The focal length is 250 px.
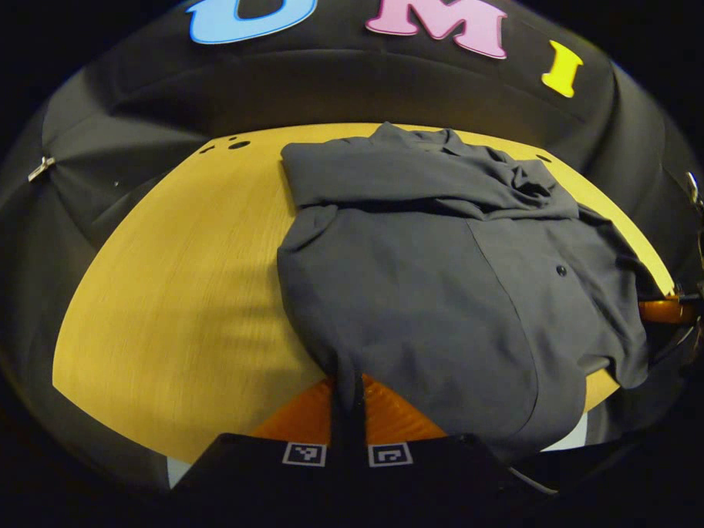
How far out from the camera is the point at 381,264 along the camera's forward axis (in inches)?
7.99

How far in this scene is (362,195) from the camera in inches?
9.65

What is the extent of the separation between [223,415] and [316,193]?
25.0 cm

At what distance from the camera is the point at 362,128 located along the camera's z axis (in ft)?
1.76

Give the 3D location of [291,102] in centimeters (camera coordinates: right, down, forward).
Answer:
(-15.2, -46.6, 48.6)

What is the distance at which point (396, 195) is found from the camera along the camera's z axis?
0.24m

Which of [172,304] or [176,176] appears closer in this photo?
[172,304]

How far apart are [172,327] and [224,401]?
0.294ft

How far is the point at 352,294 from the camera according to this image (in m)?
0.18

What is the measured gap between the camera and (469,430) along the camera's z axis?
10.5cm

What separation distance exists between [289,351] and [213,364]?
0.06 m

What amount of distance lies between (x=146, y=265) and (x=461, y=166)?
40.3cm

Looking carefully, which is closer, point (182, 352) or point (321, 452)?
point (321, 452)

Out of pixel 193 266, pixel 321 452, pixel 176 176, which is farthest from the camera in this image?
pixel 176 176

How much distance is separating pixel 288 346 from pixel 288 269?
2.84 inches

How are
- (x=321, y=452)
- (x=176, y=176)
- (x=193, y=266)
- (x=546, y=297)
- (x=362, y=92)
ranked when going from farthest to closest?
(x=362, y=92) → (x=176, y=176) → (x=193, y=266) → (x=546, y=297) → (x=321, y=452)

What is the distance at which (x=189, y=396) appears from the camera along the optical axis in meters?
0.12

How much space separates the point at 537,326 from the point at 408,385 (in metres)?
0.12

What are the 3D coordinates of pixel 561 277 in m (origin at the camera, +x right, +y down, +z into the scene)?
(0.216, 0.014, 0.186)

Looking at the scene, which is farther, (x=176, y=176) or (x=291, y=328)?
(x=176, y=176)

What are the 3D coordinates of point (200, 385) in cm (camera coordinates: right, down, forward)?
(-10.9, 9.9, 13.2)

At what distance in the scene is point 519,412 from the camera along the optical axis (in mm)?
107

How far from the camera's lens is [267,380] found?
0.14 meters
